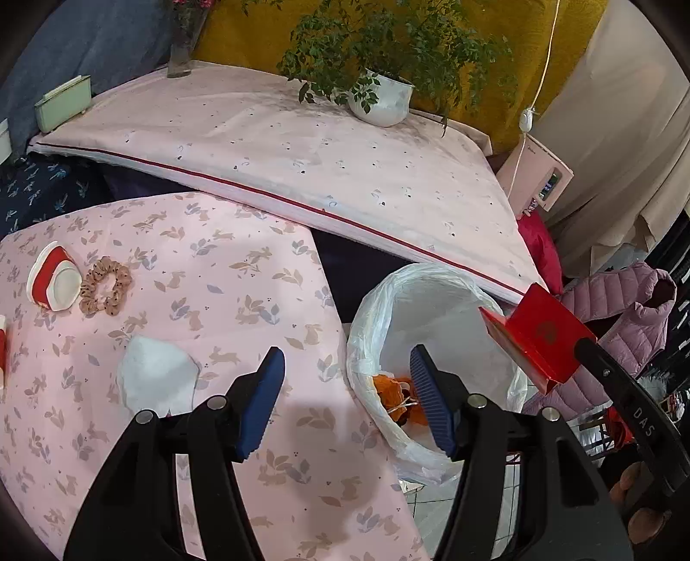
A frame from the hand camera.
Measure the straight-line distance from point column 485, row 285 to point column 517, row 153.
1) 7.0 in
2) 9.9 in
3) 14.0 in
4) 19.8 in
4
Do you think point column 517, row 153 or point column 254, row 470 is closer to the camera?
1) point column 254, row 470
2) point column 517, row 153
1
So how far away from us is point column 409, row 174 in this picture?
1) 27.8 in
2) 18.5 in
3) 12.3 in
2
